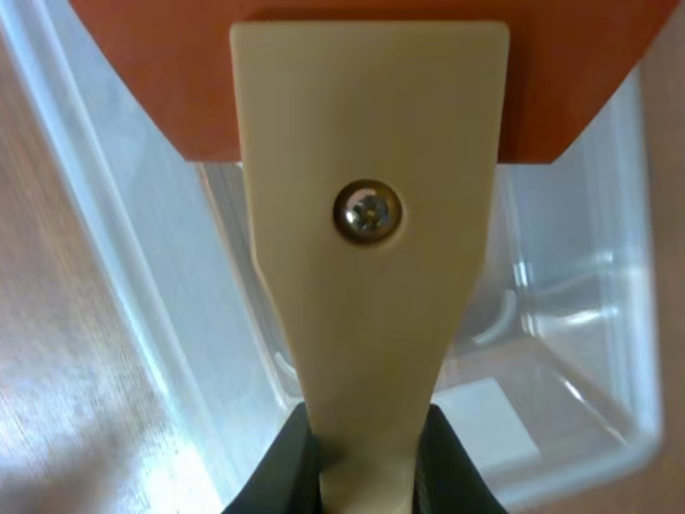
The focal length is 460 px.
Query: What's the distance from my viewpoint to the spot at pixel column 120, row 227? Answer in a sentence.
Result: From the lens, the spot at pixel column 120, row 227 is about 26.1 centimetres away.
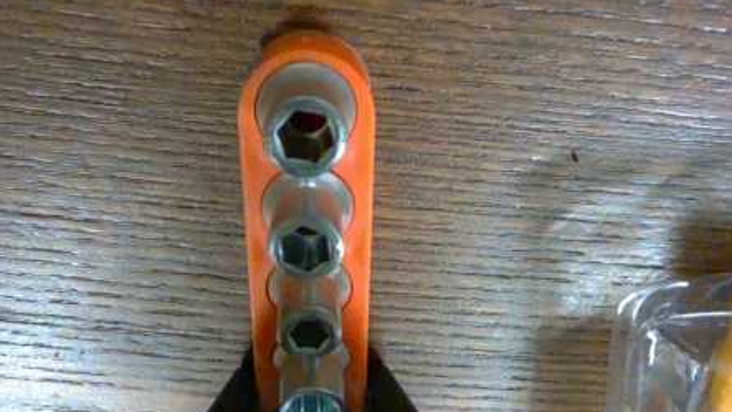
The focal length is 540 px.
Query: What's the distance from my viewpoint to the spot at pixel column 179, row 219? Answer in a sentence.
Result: From the lens, the spot at pixel column 179, row 219 is about 8.0 centimetres away.
